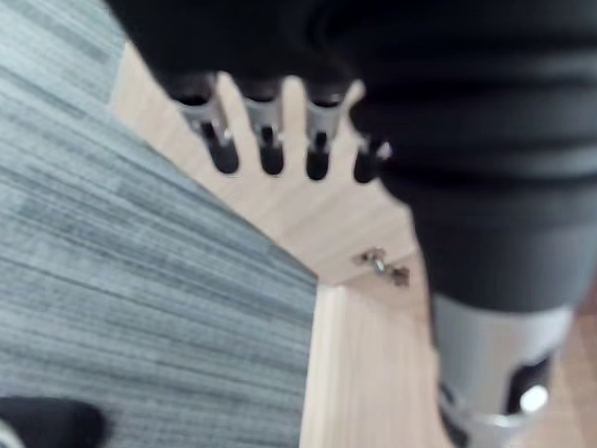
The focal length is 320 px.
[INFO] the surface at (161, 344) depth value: 40.6 cm
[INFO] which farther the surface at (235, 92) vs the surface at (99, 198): the surface at (99, 198)
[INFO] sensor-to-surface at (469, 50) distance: 3.9 cm
